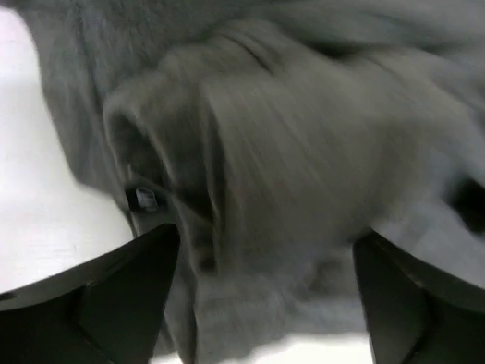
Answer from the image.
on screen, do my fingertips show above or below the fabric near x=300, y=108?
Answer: below
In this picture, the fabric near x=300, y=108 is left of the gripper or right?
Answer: right
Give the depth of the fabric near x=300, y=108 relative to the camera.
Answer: around 0.136 metres
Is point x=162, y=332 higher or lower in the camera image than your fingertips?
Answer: lower
